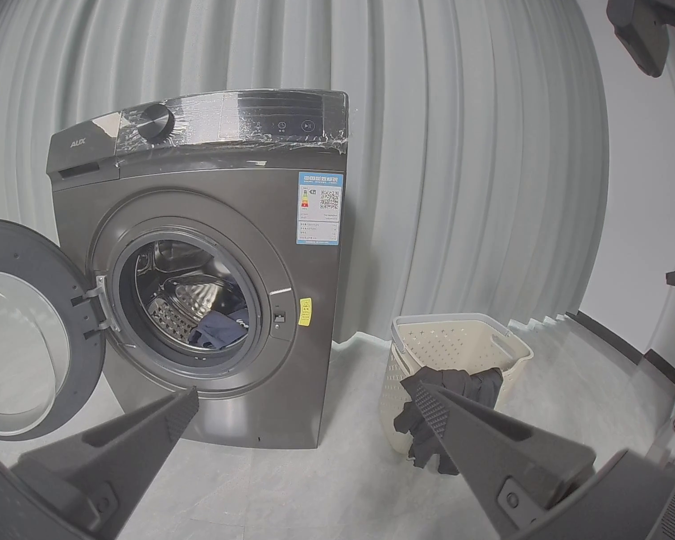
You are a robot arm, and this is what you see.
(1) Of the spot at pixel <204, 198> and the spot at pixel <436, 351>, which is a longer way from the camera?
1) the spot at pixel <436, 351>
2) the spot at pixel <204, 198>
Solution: 1
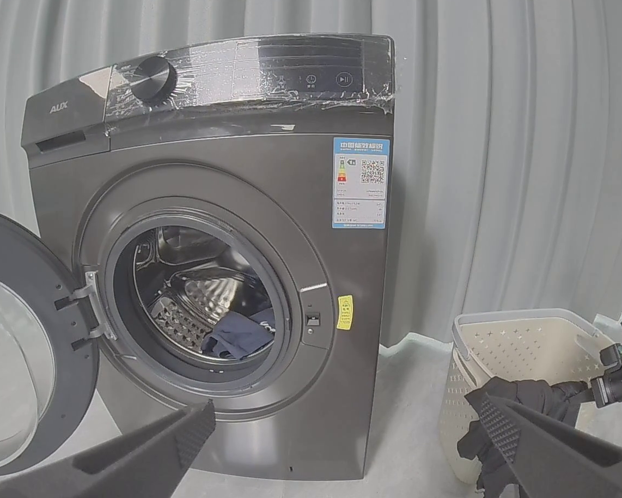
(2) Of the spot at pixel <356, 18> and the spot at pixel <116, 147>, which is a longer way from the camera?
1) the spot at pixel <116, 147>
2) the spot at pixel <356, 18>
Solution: 2
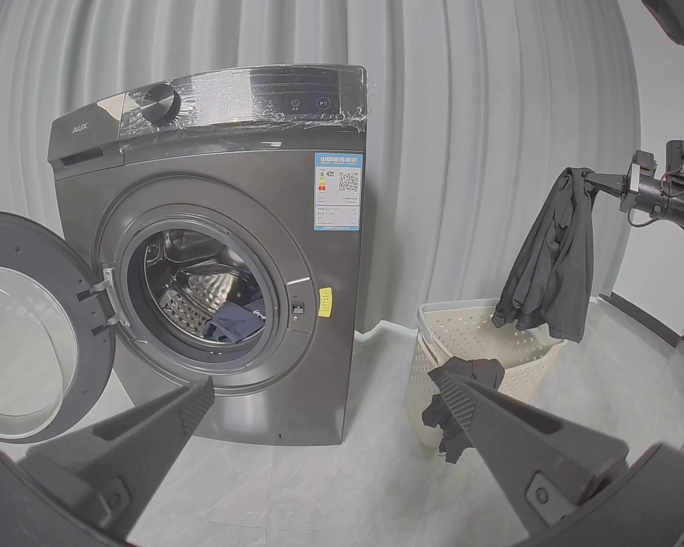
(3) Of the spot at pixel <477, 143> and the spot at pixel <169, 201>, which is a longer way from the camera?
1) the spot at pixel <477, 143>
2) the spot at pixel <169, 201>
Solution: 1
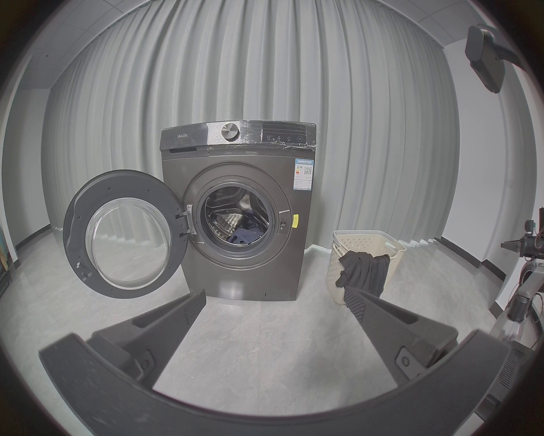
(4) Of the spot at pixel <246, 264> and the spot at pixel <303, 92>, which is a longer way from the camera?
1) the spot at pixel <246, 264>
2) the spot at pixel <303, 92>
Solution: 2
